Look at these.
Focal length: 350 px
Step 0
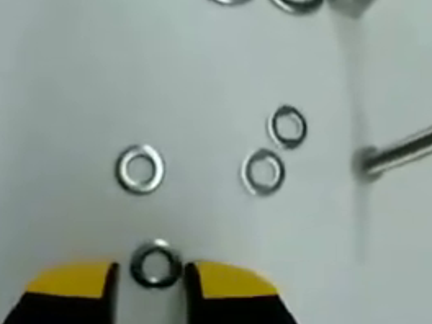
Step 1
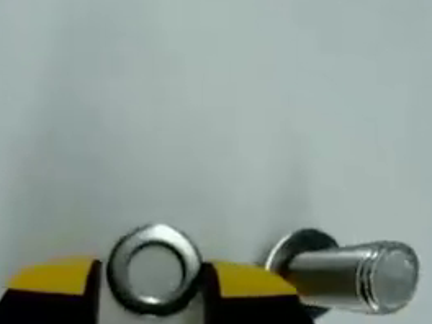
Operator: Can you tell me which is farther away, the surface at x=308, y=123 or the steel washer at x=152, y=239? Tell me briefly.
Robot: I think the surface at x=308, y=123.
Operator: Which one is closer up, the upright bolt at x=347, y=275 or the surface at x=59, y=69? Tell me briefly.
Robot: The upright bolt at x=347, y=275 is closest.
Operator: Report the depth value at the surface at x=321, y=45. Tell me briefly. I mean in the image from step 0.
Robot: Estimated at 163 mm.
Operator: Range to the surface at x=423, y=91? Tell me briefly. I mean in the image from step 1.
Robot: Somewhere near 180 mm.
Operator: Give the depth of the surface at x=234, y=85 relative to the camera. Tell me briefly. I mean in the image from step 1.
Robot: Depth: 155 mm.
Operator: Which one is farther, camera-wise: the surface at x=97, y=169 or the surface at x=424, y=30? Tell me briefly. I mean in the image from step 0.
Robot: Farther: the surface at x=424, y=30
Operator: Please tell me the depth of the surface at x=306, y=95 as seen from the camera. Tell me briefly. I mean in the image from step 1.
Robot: Estimated at 161 mm.
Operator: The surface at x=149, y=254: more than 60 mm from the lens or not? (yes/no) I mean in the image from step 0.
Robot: Yes
